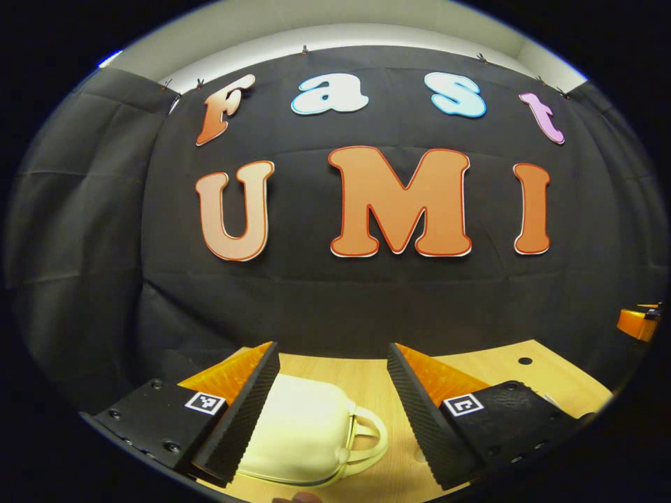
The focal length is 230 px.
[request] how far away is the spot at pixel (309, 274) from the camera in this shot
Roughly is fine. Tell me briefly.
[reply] About 596 millimetres from the camera.
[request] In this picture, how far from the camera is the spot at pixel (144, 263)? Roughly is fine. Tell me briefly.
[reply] Roughly 675 millimetres.
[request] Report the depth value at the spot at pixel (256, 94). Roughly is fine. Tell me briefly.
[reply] Roughly 517 millimetres.
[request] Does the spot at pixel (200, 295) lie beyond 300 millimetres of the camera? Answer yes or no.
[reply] Yes
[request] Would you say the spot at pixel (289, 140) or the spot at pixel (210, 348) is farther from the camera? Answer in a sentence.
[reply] The more distant is the spot at pixel (210, 348).
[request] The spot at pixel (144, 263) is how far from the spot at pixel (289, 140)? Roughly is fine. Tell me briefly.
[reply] Estimated: 785 millimetres.
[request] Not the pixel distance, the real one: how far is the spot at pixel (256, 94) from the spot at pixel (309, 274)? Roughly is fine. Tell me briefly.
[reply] Just about 678 millimetres.
